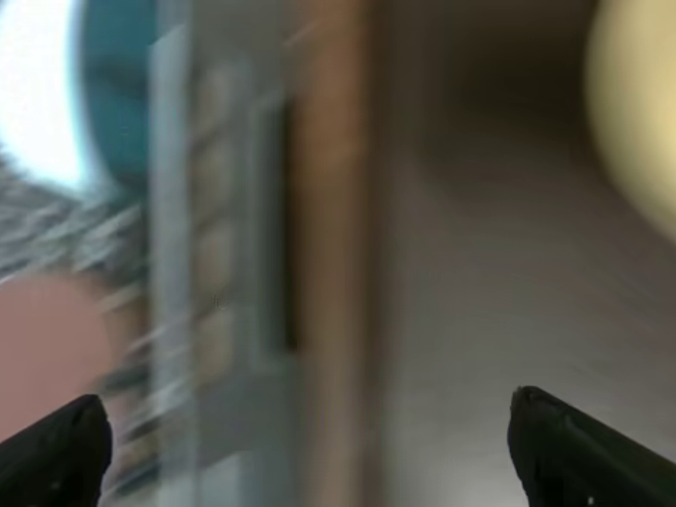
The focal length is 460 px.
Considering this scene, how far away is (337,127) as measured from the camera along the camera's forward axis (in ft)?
0.858

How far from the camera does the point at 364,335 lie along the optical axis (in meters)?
0.255

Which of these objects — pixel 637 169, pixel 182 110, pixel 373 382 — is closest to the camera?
pixel 182 110

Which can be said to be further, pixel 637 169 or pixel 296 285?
pixel 296 285

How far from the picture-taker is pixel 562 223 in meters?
0.219

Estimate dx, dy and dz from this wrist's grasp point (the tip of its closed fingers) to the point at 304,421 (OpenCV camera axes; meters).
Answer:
(-0.011, 0.065, 0.174)

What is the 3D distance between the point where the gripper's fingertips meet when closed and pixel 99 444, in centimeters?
4.5

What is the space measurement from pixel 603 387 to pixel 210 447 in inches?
7.05

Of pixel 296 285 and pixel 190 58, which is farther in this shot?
pixel 296 285

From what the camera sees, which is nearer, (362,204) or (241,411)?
(241,411)

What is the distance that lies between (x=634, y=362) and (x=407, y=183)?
130 millimetres

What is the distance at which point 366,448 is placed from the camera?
254mm

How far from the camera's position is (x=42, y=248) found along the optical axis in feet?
1.088

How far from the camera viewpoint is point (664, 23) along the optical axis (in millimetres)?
200

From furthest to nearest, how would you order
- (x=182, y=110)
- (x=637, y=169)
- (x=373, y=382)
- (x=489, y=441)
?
(x=373, y=382) > (x=489, y=441) > (x=637, y=169) > (x=182, y=110)

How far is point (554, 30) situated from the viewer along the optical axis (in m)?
0.219

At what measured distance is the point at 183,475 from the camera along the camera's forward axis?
18.9 centimetres

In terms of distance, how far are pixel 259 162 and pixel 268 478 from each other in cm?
17.2

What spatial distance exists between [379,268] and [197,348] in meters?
0.105

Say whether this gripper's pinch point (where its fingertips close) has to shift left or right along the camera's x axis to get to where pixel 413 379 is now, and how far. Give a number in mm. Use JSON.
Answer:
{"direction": "right", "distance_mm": 48}

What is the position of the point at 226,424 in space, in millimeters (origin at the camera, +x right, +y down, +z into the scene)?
(-54, 82, 215)

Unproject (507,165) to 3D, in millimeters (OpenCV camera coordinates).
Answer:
(81, -42, 227)

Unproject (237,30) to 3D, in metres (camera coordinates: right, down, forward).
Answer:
(-0.050, -0.111, 0.223)

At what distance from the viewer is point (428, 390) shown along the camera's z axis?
241mm

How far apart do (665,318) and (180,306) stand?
205 mm

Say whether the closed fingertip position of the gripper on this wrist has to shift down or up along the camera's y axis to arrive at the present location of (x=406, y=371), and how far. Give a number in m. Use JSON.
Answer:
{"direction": "down", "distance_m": 0.028}

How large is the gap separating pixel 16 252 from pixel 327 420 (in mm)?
280
